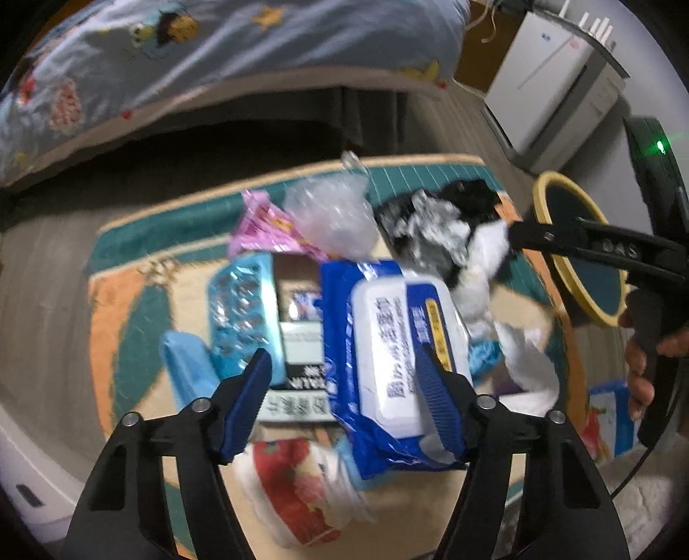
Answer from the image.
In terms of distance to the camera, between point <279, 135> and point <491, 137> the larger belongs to point <491, 137>.
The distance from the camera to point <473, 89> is 0.96 metres.
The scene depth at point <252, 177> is 0.54 metres.
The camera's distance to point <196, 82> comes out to 0.28 metres.
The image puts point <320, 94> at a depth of 0.36 metres.
